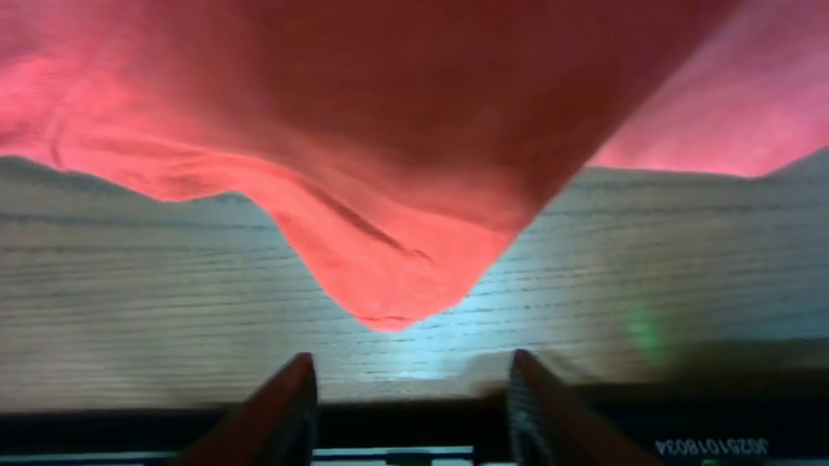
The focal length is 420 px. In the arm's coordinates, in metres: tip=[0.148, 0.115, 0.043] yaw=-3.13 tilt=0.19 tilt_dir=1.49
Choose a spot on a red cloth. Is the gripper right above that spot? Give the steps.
Red cloth: pixel (402, 118)
Spot straight below the gripper: (414, 247)
Error right in the image: about -0.004 m
Error up in the image: about 0.043 m
Image right, in the arm's axes = (cos(yaw), sin(yaw)) = (cos(-3.13), sin(-3.13)) = (-1.000, -0.012)
Image up, in the arm's axes = (-sin(yaw), cos(yaw)) = (0.012, -1.000)
Move = error right * image right + error up * image up = -0.004 * (-1.000, -0.012) + 0.043 * (0.012, -1.000) = (0.005, -0.043) m
New position = tip + move = (0.148, 0.115) + (0.005, -0.043) = (0.153, 0.072) m
Length of the move = sqrt(0.005^2 + (-0.043)^2) = 0.043 m
Lined up (within 0.02 m)? 0.043 >= 0.02, so no
